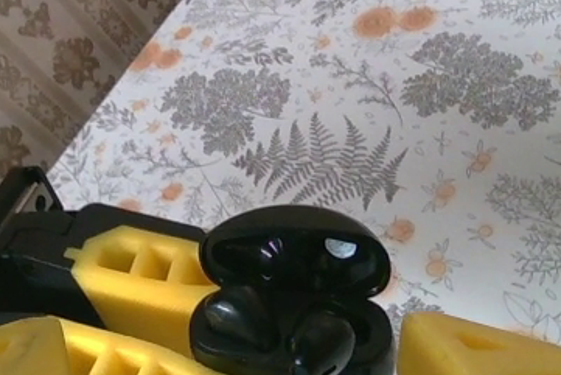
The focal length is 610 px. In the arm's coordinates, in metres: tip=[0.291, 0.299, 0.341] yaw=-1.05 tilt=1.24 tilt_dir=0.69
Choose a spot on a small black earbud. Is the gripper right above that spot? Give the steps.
Small black earbud: at (322, 344)
Going straight down, the gripper lands: below the picture
Error right in the picture: about 0.003 m
Error up in the picture: about 0.012 m
Picture right, in the arm's axes = (cos(yaw), sin(yaw)) = (cos(-1.05), sin(-1.05)) = (0.498, -0.867)
Picture up, in the arm's axes = (-sin(yaw), cos(yaw)) = (0.867, 0.498)
Move = error right * picture right + error up * picture up = 0.003 * (0.498, -0.867) + 0.012 * (0.867, 0.498) = (0.012, 0.003) m
Target = tip + move = (0.291, 0.299) + (0.012, 0.003) = (0.303, 0.302) m
Distance to move = sqrt(0.012^2 + 0.003^2) = 0.012 m
Lined up (within 0.02 m)? 0.012 < 0.02, so yes
